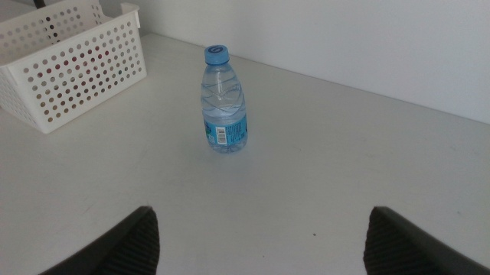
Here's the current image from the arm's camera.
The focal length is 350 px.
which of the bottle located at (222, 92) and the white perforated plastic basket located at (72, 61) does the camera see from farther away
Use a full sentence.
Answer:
Given the bottle located at (222, 92) and the white perforated plastic basket located at (72, 61), the farther one from the lens is the white perforated plastic basket.
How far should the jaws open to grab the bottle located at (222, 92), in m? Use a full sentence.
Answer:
The real-world width of the bottle located at (222, 92) is close to 0.060 m.
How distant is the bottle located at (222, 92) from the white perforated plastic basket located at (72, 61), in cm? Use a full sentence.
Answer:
The distance separating the white perforated plastic basket located at (72, 61) and the bottle located at (222, 92) is roughly 29.0 cm.
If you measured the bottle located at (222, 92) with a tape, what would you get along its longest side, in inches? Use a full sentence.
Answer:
Based on the photo, the length of the bottle located at (222, 92) is estimated at 6.4 in.
